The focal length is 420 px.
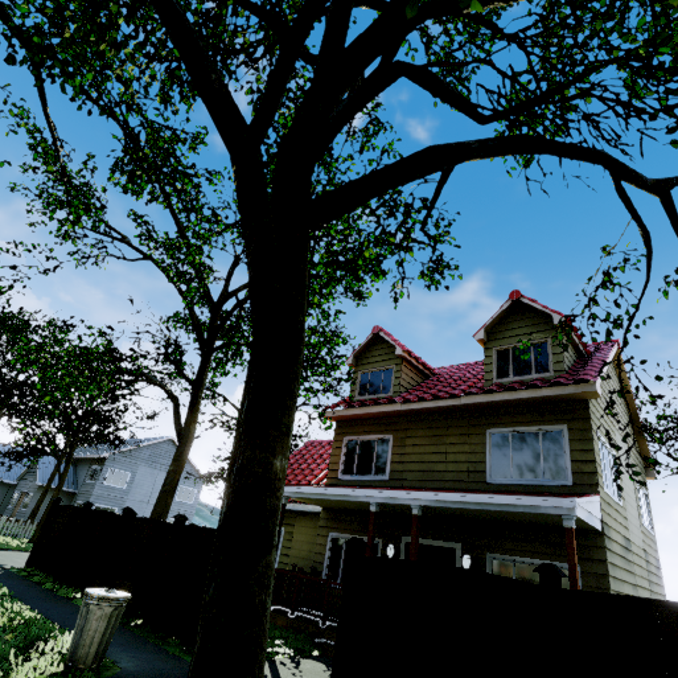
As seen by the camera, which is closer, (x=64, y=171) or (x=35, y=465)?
(x=64, y=171)

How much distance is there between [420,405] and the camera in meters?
12.5

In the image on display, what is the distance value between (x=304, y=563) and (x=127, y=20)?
15.1 metres

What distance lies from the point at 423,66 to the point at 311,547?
46.8 feet

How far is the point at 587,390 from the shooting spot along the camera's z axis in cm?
969

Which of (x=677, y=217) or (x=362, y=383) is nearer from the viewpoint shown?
(x=677, y=217)

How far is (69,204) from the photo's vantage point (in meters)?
11.9

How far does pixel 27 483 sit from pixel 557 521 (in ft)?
148

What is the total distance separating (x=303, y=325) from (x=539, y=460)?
329 inches

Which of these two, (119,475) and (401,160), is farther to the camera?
(119,475)

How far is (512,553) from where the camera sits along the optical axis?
31.7ft

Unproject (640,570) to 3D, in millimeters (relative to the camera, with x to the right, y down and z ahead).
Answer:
(7902, 6069, 10994)

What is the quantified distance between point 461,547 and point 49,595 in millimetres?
10563

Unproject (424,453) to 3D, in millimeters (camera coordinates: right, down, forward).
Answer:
(2507, 3349, 12239)

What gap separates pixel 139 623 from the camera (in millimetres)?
9262

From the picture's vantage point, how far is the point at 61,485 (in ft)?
77.9

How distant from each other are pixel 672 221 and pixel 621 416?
7.99 m

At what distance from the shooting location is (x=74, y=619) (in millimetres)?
8845

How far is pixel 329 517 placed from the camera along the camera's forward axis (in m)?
13.4

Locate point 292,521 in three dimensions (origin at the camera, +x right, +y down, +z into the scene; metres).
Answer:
(-1.67, 6.69, 15.51)

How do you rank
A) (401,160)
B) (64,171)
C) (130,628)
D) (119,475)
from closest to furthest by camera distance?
1. (401,160)
2. (130,628)
3. (64,171)
4. (119,475)

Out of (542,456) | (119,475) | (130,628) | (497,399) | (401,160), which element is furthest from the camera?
(119,475)

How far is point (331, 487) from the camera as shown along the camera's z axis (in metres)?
11.3
